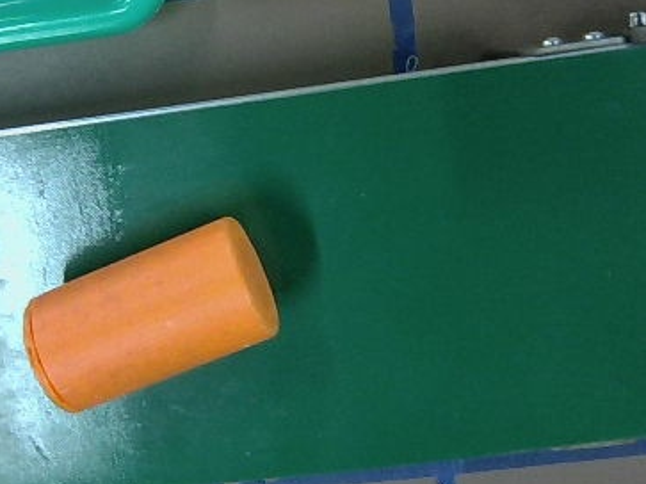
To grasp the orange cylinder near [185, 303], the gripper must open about 46 mm.
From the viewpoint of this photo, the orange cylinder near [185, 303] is 288 mm away.
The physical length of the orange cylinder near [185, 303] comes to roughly 89 mm.
